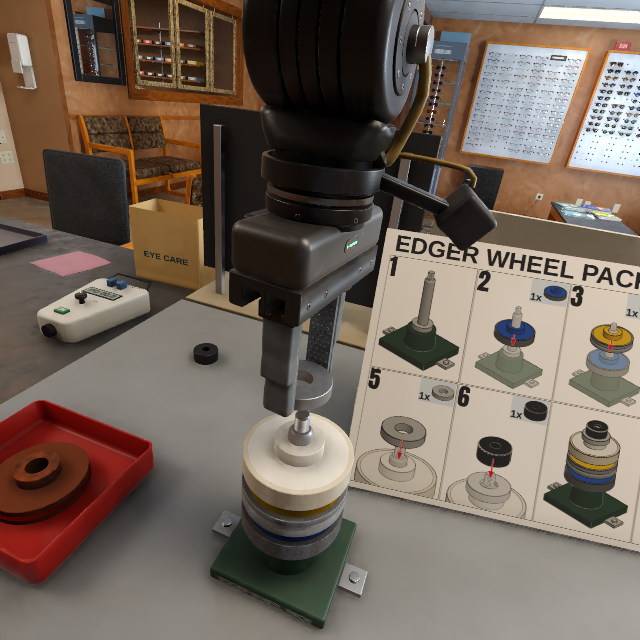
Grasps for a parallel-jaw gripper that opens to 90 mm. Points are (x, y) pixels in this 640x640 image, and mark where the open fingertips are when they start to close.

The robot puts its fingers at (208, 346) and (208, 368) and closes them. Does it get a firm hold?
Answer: Yes

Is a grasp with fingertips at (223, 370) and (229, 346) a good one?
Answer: No

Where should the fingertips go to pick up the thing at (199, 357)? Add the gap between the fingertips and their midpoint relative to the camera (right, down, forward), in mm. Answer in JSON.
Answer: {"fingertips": [[186, 357], [224, 356]], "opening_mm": 59, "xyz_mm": [-184, 60, 667]}

